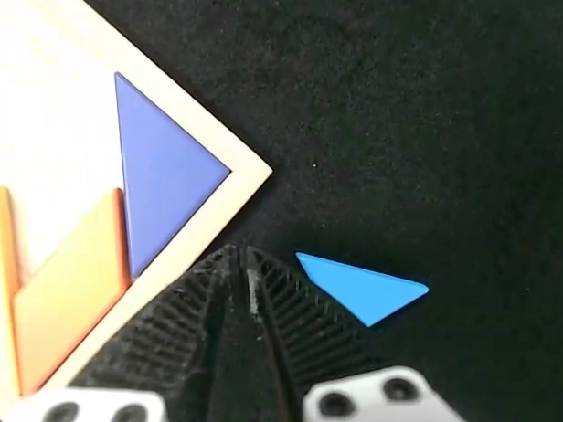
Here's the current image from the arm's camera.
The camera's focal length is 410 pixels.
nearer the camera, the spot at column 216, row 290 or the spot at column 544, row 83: the spot at column 216, row 290
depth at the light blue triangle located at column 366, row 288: 144 millimetres
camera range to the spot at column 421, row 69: 149 millimetres
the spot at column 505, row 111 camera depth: 153 millimetres
